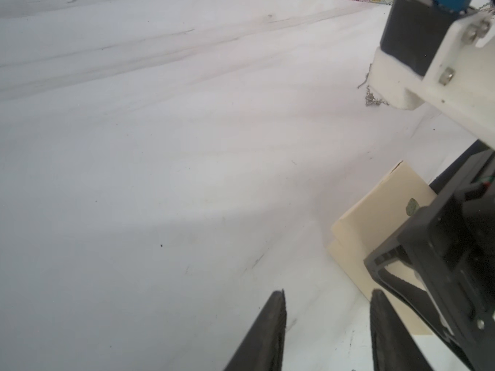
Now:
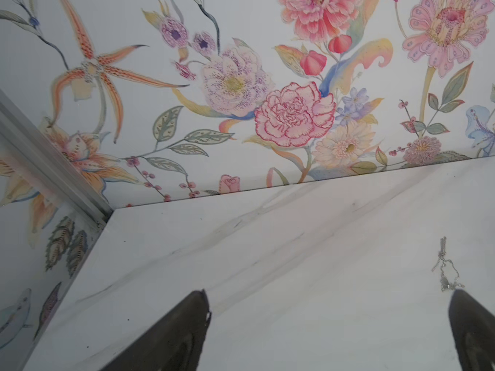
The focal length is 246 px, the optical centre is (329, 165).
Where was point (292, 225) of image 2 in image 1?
[175, 19]
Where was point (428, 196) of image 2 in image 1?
[361, 27]
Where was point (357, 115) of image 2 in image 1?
out of view
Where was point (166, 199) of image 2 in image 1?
out of view
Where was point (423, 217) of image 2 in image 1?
[353, 44]
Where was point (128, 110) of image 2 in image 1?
out of view
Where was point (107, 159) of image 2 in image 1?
out of view
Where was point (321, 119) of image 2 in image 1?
out of view
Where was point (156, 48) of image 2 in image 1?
out of view
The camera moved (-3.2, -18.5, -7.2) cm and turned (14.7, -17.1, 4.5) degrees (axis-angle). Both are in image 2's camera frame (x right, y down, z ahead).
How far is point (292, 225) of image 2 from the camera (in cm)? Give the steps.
Same point in image 1: (175, 19)
Lens distortion: small, but non-square pixels can throw off triangulation
Estimated depth ≈ 48.2 cm
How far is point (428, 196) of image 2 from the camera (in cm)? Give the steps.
Same point in image 1: (361, 27)
Lens distortion: small, but non-square pixels can throw off triangulation
Estimated depth ≈ 52.2 cm
